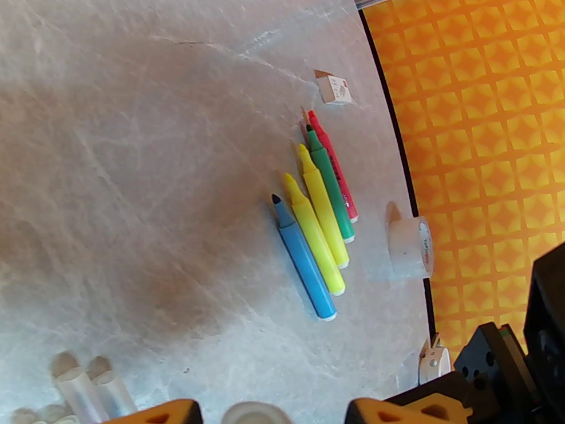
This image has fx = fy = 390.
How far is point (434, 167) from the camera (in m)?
0.696
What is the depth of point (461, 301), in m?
0.701
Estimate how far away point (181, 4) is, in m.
0.247
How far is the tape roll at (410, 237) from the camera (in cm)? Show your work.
Actual size: about 8.4 cm
Edges: (408, 218), (413, 278)
Size in the image = sqrt((413 - 408)^2 + (278 - 218)^2) = 60 px
Distance = focal length * actual size / size in the image = 390 * 8.4 / 60 = 54.6 cm
